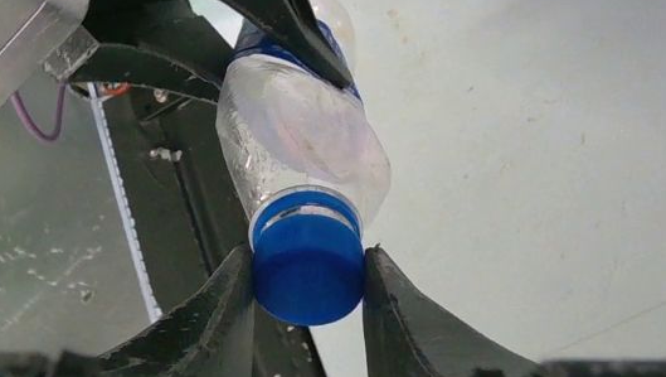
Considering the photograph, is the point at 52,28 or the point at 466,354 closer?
the point at 466,354

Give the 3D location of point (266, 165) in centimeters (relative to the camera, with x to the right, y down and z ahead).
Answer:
(-2.1, -0.7, 16.7)

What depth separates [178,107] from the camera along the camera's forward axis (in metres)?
0.502

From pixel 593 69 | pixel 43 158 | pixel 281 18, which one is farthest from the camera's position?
pixel 43 158

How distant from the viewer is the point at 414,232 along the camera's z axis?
415mm

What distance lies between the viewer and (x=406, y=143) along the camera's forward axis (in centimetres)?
43.0

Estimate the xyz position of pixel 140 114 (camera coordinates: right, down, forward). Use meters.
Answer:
(-0.184, -0.071, 0.511)

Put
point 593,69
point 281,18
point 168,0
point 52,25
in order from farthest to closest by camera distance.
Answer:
point 593,69
point 168,0
point 281,18
point 52,25

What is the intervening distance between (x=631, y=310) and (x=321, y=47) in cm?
27.7

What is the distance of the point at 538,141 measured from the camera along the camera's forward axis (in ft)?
1.309

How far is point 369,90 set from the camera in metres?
0.448

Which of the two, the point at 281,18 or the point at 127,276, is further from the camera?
the point at 127,276

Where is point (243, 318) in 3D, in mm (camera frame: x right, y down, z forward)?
(-16, 23, 95)

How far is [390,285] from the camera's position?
0.362ft

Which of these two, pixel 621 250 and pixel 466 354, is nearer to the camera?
pixel 466 354

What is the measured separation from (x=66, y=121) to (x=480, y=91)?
0.406 metres

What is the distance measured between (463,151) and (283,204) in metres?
0.293

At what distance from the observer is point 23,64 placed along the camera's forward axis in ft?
0.376

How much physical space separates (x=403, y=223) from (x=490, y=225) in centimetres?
6.4

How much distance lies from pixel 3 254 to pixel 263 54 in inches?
18.44

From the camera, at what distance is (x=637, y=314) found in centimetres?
35.9

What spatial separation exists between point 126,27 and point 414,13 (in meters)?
0.314

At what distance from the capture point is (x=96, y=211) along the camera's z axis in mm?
510
